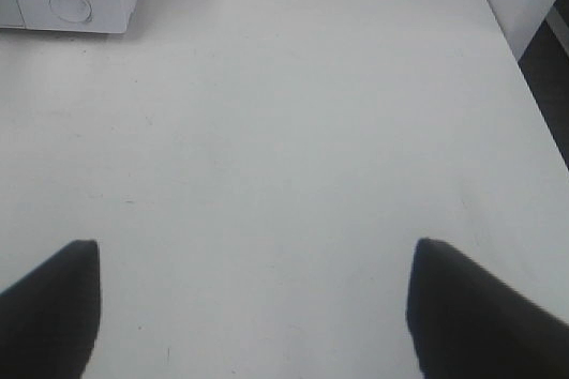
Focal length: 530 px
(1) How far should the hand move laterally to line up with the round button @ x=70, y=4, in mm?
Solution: 159mm left.
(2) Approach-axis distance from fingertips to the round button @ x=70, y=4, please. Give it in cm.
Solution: 39.5cm.
